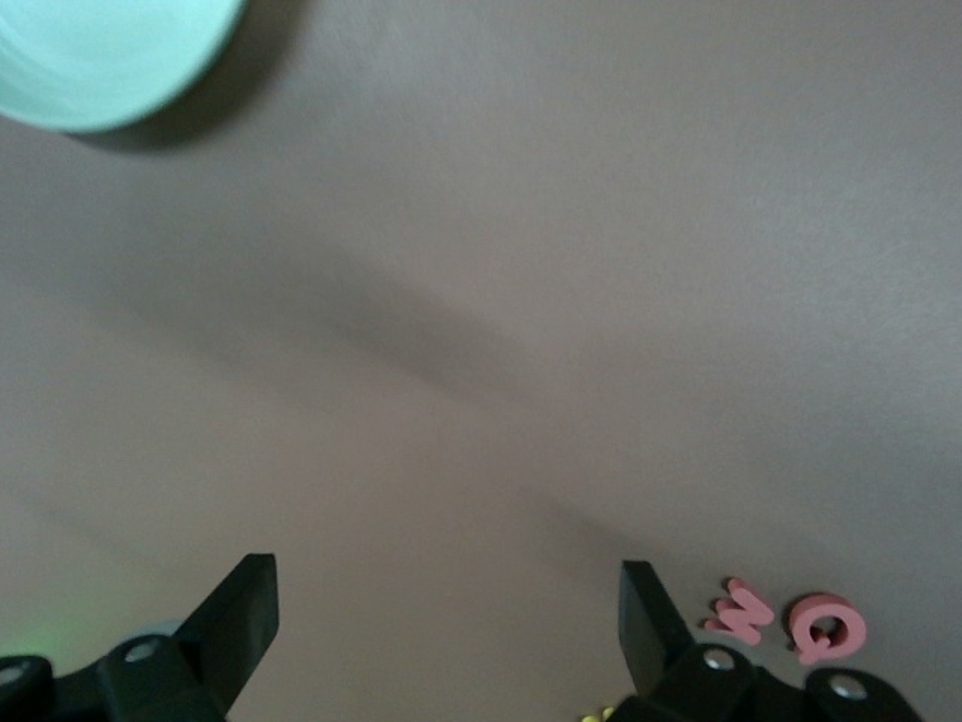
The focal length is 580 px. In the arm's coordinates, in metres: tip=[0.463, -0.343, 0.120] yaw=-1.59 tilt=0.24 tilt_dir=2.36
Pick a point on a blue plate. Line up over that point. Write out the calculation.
Blue plate: pixel (87, 66)
Where the gripper would land: (509, 424)
Offset right in the picture ≈ -0.190 m
Offset up in the picture ≈ 0.170 m
Picture right, in the arm's axes = (cos(yaw), sin(yaw)) = (cos(-1.59), sin(-1.59)) = (-0.019, -1.000)
Picture up, in the arm's axes = (-sin(yaw), cos(yaw)) = (1.000, -0.019)
Move = offset right · picture right + offset up · picture up = -0.190 · (-0.019, -1.000) + 0.170 · (1.000, -0.019) = (0.174, 0.187) m
New position = tip + move = (0.463, -0.343) + (0.174, 0.187) = (0.637, -0.156) m
Length of the move = √(0.174² + 0.187²) = 0.255 m
Lined up before moving (within 0.02 m)? 0.255 ≥ 0.02, so no
